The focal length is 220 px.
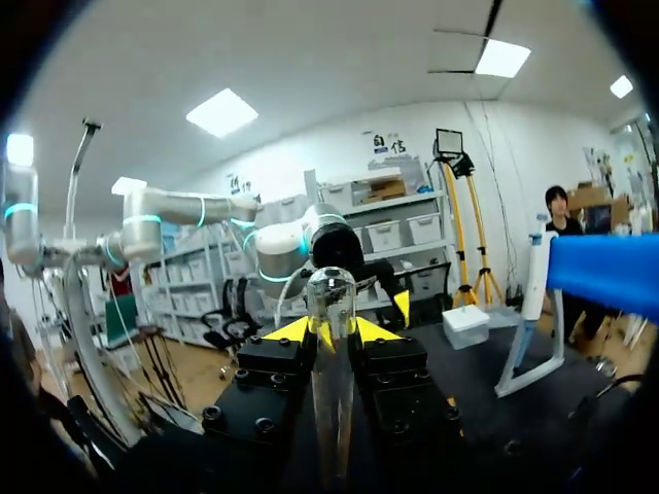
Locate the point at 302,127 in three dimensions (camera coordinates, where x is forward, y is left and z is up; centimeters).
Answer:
(248.0, 40.2, 145.0)

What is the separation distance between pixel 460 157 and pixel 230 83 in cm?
219.0

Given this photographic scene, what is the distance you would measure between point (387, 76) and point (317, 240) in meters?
2.229

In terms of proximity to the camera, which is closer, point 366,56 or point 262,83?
point 366,56

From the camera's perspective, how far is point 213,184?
2873mm

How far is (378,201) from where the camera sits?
5.988ft

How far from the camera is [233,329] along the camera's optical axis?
5.425 ft

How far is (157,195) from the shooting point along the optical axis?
43.4 cm

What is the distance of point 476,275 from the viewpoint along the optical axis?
6.458ft

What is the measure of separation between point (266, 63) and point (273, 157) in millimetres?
1393

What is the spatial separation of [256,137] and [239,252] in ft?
5.048

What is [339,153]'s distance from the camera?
7.863ft

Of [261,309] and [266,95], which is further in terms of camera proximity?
[261,309]

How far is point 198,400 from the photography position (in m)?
1.194

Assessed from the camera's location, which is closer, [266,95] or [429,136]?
[266,95]

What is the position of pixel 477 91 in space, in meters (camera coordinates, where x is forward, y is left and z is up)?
(1.754, -1.775, 1.856)

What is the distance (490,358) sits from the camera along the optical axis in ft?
1.098
